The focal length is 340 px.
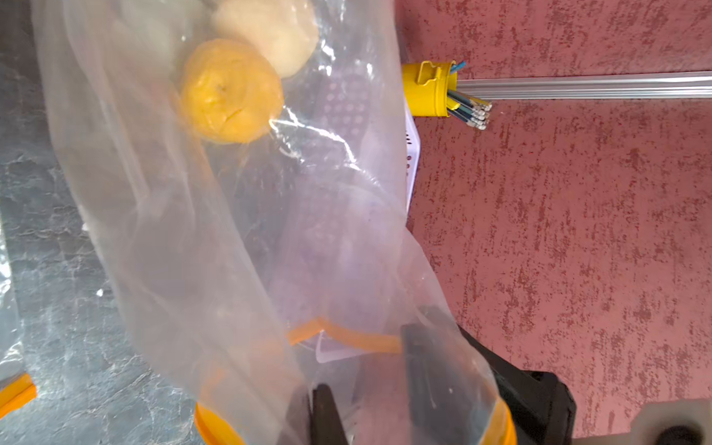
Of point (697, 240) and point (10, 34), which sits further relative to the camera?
point (697, 240)

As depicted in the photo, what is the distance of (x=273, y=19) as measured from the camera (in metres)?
0.21

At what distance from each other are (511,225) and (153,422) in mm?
744

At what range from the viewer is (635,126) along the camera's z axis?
77.4cm

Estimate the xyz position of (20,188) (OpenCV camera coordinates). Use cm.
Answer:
(-17.9, -1.7, 16.1)

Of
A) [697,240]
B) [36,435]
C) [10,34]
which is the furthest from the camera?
[697,240]

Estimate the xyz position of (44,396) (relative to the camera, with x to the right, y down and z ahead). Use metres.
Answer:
(-0.187, 0.098, 0.188)

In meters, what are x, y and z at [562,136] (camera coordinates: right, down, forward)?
(0.442, -0.178, 0.811)

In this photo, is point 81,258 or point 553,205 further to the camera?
point 553,205

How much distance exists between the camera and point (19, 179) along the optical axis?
16.0 cm

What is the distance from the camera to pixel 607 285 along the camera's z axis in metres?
0.73

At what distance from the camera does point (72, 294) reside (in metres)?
0.19

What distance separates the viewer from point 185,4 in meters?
0.19

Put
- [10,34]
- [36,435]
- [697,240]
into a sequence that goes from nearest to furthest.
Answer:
[10,34], [36,435], [697,240]

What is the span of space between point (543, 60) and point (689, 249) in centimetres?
42.1

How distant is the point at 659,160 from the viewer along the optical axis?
74.9 cm

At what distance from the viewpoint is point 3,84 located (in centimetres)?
14.8

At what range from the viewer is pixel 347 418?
0.499 feet

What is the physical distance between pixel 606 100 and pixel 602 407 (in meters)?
0.57

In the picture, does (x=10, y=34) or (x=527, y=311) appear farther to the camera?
(x=527, y=311)

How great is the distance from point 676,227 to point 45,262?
932 mm

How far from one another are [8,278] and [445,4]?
730 millimetres

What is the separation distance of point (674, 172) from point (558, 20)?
13.99 inches
